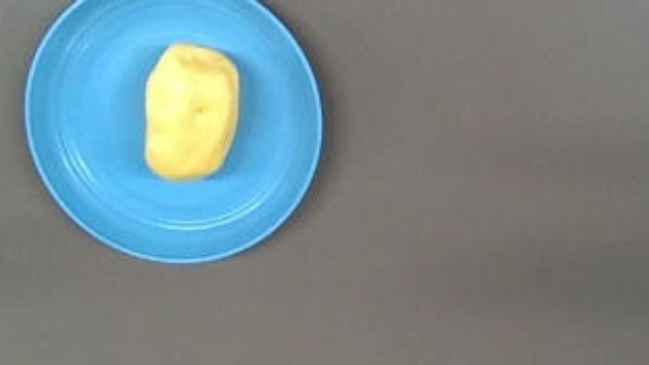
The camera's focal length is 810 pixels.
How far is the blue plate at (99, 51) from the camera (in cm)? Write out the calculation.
True size ≈ 19.9 cm
Edges: (26, 116), (320, 116)
Size in pixels = 320 − 26 = 294 px
Depth = focal length × true size / size in pixels = 810 × 19.9 / 294 = 54.8 cm
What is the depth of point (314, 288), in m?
0.596
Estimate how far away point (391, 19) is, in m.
0.548
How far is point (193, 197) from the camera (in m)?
0.570
